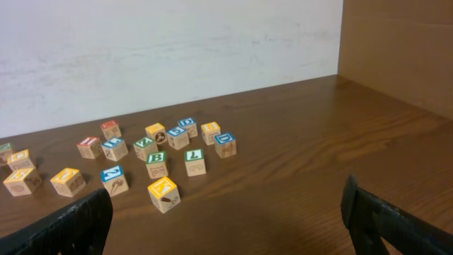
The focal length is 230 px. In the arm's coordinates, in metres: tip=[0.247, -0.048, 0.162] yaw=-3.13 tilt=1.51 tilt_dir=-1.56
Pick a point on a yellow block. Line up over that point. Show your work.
Yellow block: pixel (164, 185)
Spot straight below the gripper: below the image
Offset right in the image ≈ -0.096 m
Offset up in the image ≈ 0.169 m
Image right, in the arm's axes = (cos(yaw), sin(yaw)) = (cos(-3.13), sin(-3.13)) = (-1.000, -0.012)
Image up, in the arm's axes = (-sin(yaw), cos(yaw)) = (0.012, -1.000)
Move = offset right × image right + offset up × image up = -0.096 × (-1.000, -0.012) + 0.169 × (0.012, -1.000) = (0.098, -0.168) m
New position = tip + move = (0.247, -0.048) + (0.098, -0.168) = (0.345, -0.216) m
Distance to move = √(0.098² + (-0.168)²) = 0.194 m
Lined up before the move (within 0.02 m)? 0.194 ≥ 0.02, so no
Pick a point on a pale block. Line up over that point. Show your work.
Pale block: pixel (68, 183)
Spot straight below the gripper: below the image
Offset right in the image ≈ -0.248 m
Offset up in the image ≈ 0.191 m
Image right, in the arm's axes = (cos(yaw), sin(yaw)) = (cos(-3.13), sin(-3.13)) = (-1.000, -0.012)
Image up, in the arm's axes = (-sin(yaw), cos(yaw)) = (0.012, -1.000)
Move = offset right × image right + offset up × image up = -0.248 × (-1.000, -0.012) + 0.191 × (0.012, -1.000) = (0.250, -0.188) m
New position = tip + move = (0.247, -0.048) + (0.250, -0.188) = (0.497, -0.236) m
Distance to move = √(0.250² + (-0.188)²) = 0.313 m
Lined up before the move (within 0.02 m)? 0.313 ≥ 0.02, so no
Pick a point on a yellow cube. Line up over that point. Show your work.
Yellow cube: pixel (24, 180)
Spot straight below the gripper: below the image
Offset right in the image ≈ -0.324 m
Offset up in the image ≈ 0.201 m
Image right, in the arm's axes = (cos(yaw), sin(yaw)) = (cos(-3.13), sin(-3.13)) = (-1.000, -0.012)
Image up, in the arm's axes = (-sin(yaw), cos(yaw)) = (0.012, -1.000)
Move = offset right × image right + offset up × image up = -0.324 × (-1.000, -0.012) + 0.201 × (0.012, -1.000) = (0.326, -0.197) m
New position = tip + move = (0.247, -0.048) + (0.326, -0.197) = (0.573, -0.245) m
Distance to move = √(0.326² + (-0.197)²) = 0.381 m
Lined up before the move (within 0.02 m)? 0.381 ≥ 0.02, so no
